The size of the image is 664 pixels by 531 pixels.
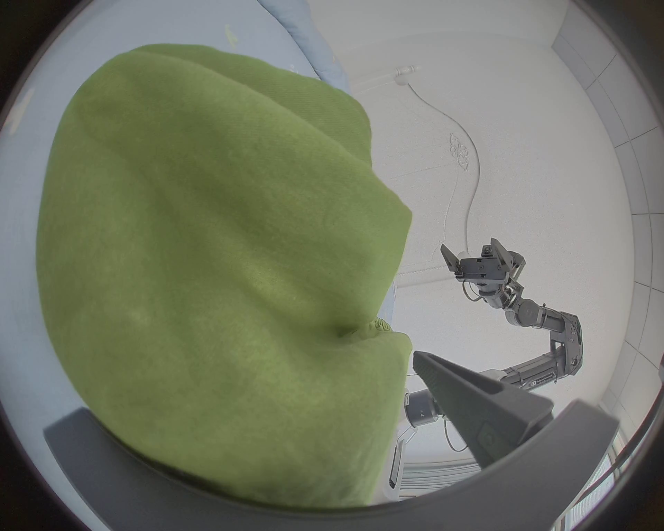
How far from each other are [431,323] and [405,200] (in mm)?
704

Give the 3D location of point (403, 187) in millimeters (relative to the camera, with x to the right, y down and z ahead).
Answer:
(392, -431, 896)

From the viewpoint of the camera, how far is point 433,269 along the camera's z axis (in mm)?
897

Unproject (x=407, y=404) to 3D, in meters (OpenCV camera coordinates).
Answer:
(0.173, 0.317, 0.327)

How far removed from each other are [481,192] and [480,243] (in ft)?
0.90

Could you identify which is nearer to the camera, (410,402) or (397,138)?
(410,402)

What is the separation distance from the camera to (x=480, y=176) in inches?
28.63

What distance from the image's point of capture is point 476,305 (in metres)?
0.82

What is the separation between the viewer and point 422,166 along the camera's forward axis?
840 mm

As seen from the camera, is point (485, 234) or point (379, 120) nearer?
point (485, 234)

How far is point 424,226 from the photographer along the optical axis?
0.89 m

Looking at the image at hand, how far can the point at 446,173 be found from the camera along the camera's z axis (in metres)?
0.80

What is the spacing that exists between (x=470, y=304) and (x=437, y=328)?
0.761 ft

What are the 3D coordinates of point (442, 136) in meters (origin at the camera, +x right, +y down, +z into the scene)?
(0.620, -0.728, 0.768)

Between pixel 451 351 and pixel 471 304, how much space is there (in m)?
0.31

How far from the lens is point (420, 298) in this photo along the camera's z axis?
92.8 cm

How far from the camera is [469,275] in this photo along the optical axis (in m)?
0.30

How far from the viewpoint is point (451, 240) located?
840 mm

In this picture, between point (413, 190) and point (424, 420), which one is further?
point (413, 190)

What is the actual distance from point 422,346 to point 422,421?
75.6 centimetres

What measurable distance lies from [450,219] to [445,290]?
1.262 ft
